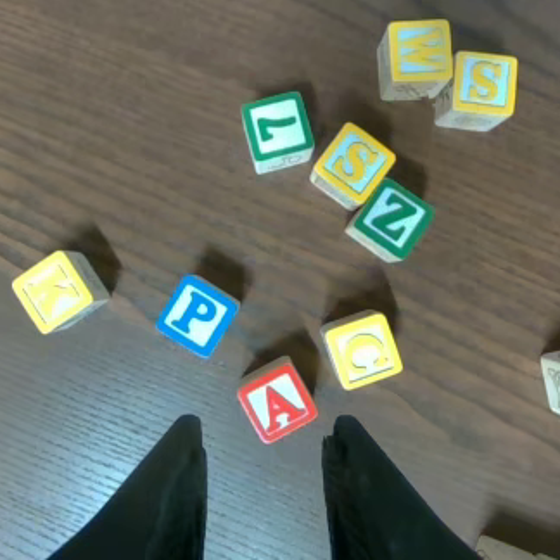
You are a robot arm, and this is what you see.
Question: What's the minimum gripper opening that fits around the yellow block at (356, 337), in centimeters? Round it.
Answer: 3 cm or so.

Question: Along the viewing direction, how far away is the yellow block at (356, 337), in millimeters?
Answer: Approximately 266 mm.

